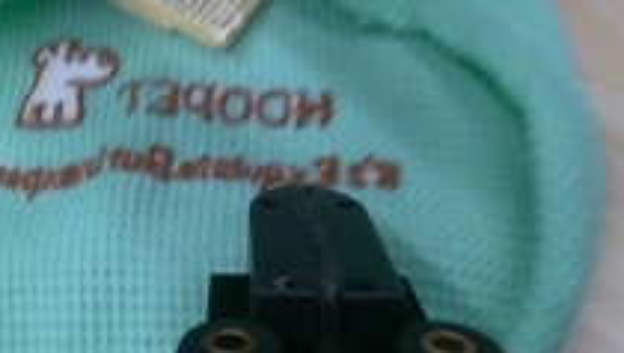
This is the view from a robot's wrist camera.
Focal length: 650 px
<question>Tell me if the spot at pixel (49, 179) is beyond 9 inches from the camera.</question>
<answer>no</answer>
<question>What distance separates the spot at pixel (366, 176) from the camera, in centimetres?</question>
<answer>10.7 centimetres</answer>
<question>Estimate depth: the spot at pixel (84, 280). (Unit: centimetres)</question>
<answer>9.3 centimetres</answer>
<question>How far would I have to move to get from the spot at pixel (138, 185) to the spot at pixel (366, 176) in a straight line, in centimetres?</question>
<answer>3.7 centimetres</answer>
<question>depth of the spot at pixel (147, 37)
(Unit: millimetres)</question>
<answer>139 millimetres</answer>
